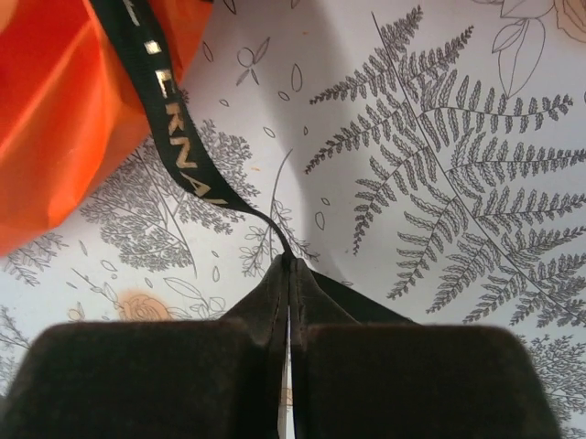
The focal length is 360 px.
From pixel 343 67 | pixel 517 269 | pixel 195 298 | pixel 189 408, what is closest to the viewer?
pixel 189 408

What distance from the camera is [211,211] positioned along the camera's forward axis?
0.165m

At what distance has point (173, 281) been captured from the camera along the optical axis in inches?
7.20

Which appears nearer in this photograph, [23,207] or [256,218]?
[23,207]

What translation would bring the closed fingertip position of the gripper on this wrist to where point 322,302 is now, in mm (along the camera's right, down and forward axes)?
(9, 3, -55)

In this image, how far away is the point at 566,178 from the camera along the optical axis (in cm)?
14.0

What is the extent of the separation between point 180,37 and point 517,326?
0.185 meters

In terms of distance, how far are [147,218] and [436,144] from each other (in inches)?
5.20

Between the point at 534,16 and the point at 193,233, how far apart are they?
0.158 metres

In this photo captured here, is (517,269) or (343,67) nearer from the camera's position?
(343,67)

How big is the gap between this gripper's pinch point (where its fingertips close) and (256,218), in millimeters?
28

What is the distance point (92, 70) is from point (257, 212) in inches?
3.19

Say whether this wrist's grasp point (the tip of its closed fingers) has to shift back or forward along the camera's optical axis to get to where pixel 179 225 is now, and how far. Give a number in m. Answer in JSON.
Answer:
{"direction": "forward", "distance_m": 0.021}

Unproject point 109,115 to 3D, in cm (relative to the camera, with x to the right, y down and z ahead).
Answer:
(-5.4, -3.0, 10.3)

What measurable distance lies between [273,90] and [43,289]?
0.549 feet

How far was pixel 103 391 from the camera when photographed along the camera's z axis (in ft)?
0.101

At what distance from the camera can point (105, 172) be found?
0.406 feet

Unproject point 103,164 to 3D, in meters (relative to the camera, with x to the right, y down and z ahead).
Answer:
(-0.063, -0.018, 0.119)

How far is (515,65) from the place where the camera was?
0.417 feet

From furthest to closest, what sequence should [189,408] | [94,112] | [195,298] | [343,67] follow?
[195,298] → [343,67] → [94,112] → [189,408]

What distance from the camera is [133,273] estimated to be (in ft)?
0.604

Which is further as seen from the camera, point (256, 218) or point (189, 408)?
point (256, 218)

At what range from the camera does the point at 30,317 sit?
8.11 inches

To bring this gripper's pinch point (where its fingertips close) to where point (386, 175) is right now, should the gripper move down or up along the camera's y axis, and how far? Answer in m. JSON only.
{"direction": "up", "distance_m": 0.037}

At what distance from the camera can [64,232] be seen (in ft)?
0.590

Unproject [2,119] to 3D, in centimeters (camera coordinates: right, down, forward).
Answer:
(-8.9, -3.0, 10.9)

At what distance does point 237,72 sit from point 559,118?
12.2 cm
